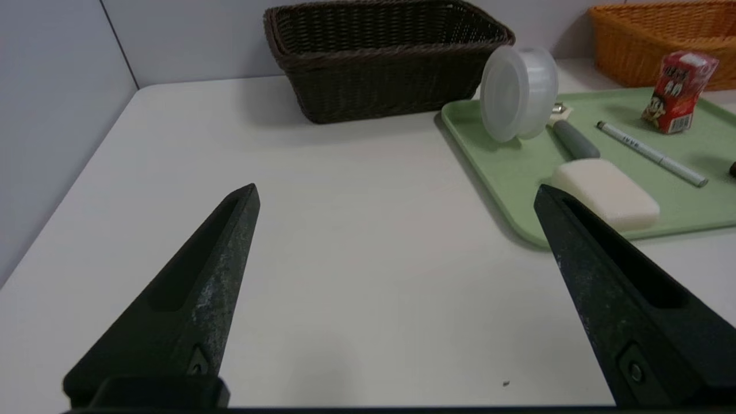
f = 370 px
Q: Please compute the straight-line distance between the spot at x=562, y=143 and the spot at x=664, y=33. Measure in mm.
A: Looks like 408 mm.
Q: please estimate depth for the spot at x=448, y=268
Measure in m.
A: The spot at x=448, y=268 sits about 0.314 m away.
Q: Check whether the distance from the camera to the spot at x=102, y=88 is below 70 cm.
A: yep
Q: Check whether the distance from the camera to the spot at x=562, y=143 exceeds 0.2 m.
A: yep
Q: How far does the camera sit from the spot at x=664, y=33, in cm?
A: Somewhere near 63.7 cm.
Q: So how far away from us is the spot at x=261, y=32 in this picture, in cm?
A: About 56.1 cm from the camera.
